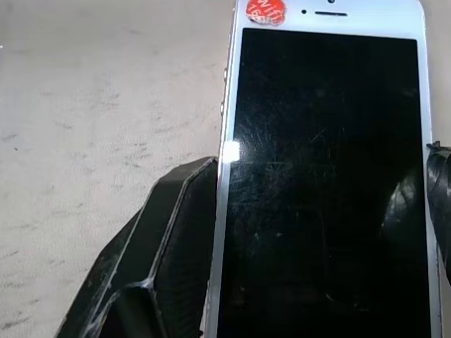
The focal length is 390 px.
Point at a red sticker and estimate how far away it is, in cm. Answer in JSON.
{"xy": [265, 8], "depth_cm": 11.1}
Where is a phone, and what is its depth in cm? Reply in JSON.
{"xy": [321, 195], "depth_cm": 9.7}
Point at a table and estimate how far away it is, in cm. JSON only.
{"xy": [92, 46], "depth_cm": 11.4}
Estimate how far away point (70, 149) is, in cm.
10.6
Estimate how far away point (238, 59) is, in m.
0.11
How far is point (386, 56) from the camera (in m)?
0.11
